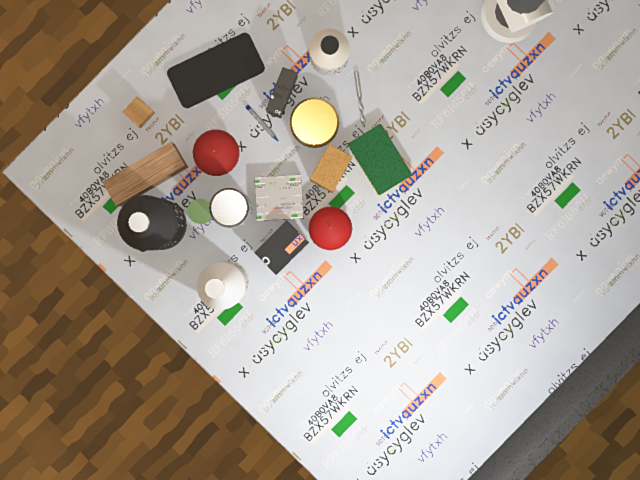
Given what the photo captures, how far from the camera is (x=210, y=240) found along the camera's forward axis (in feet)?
8.057

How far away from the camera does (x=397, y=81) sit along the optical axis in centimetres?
245.6

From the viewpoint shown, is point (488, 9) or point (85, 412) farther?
point (85, 412)

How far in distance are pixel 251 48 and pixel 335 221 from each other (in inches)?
13.35

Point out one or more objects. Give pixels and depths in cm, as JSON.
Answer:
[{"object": "box", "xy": [281, 247], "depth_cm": 240.3}, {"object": "bottle", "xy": [222, 285], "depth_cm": 215.5}]

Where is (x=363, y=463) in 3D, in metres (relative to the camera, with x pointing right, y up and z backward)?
(0.076, -0.389, -2.455)

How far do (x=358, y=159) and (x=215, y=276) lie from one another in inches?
14.50

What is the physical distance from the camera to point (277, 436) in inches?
96.67

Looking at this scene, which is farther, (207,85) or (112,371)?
(112,371)

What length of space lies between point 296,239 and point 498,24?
50.6cm

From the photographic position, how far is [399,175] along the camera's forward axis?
2432 mm

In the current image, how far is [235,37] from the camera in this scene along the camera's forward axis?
2.448 meters

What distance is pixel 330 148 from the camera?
7.760ft

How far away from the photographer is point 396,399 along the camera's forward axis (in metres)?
2.455

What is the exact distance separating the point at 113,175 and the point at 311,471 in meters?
0.615

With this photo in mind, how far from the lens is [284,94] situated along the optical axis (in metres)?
2.389

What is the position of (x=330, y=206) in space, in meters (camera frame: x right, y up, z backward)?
(0.018, 0.057, -2.416)
